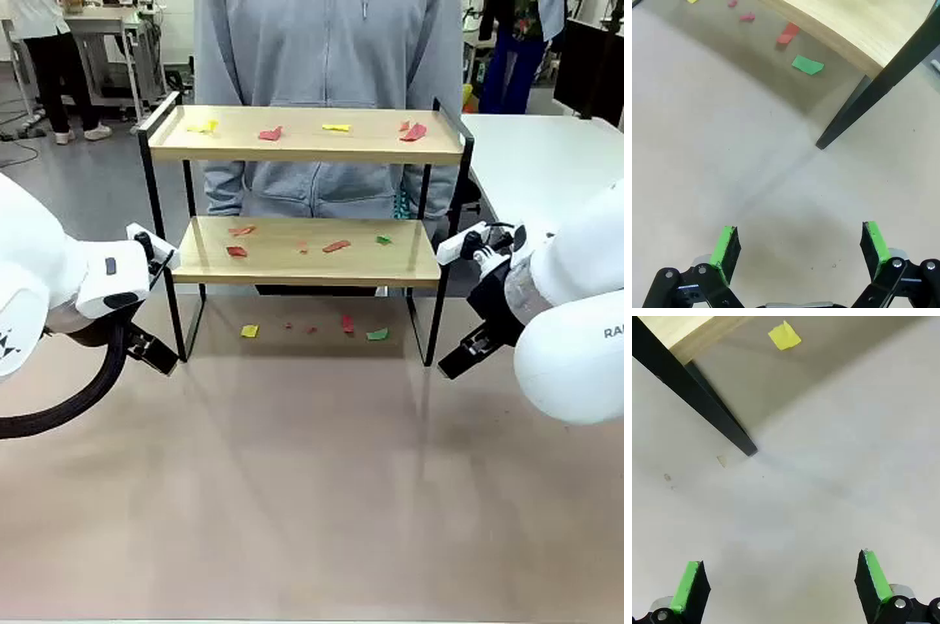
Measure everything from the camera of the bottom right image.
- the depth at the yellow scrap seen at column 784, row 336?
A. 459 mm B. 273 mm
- B. 273 mm
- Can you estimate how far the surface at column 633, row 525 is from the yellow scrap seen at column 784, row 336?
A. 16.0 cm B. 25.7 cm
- B. 25.7 cm
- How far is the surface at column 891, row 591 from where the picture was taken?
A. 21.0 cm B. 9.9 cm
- B. 9.9 cm
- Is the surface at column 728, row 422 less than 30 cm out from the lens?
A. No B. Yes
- B. Yes
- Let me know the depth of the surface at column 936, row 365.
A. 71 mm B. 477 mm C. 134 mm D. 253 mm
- D. 253 mm
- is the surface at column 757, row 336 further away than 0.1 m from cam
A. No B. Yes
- B. Yes
